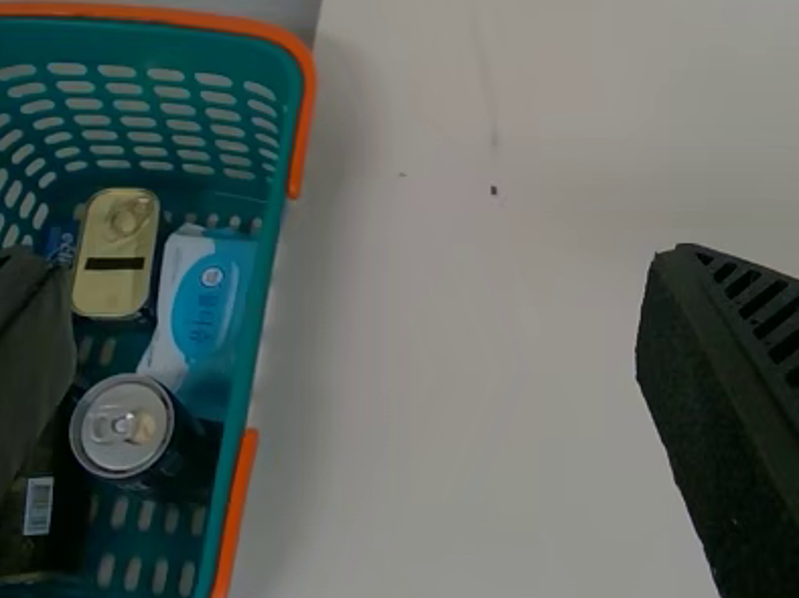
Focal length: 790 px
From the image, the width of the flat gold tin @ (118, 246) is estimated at 6 cm.
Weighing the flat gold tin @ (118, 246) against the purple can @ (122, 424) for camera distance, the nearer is the purple can.
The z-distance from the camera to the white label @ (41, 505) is 48 cm.
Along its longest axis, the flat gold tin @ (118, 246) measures 10 cm.
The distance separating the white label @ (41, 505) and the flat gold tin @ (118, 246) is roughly 18 cm.
